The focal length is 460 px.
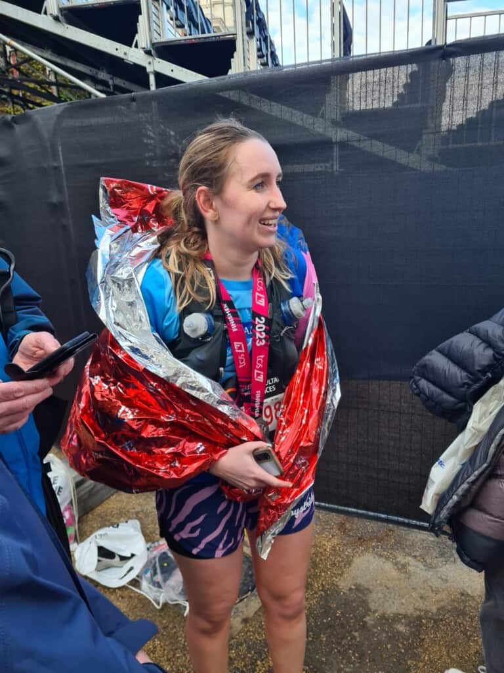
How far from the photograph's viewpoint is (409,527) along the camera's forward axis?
8.80ft

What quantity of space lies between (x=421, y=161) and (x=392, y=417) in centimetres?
133

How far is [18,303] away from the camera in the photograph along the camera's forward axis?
1636 millimetres

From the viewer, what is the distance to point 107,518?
2877 mm

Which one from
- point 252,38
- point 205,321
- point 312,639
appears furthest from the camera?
point 252,38

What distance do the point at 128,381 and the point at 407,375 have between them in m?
1.53

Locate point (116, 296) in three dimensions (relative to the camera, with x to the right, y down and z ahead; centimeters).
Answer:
(-43, -13, 144)

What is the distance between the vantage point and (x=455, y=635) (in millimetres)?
2018

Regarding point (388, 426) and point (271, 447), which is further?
point (388, 426)

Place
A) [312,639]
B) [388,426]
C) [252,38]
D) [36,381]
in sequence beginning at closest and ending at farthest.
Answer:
1. [36,381]
2. [312,639]
3. [388,426]
4. [252,38]

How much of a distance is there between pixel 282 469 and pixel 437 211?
1.46m

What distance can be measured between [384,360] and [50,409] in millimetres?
1675

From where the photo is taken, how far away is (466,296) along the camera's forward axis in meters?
2.19

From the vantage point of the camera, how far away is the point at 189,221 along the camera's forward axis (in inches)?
64.5

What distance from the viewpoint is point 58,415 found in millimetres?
1418

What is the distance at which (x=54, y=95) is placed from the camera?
24.6ft

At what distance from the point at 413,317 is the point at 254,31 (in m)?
3.76

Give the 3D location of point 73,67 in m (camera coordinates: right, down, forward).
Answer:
(-2.98, -4.50, 7.64)

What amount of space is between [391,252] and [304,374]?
3.27 feet

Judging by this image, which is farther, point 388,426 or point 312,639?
point 388,426

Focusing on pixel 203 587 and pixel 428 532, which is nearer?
pixel 203 587

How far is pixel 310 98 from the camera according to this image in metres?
2.24

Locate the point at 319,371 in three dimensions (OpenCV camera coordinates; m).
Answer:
(0.25, 0.13, 1.67)
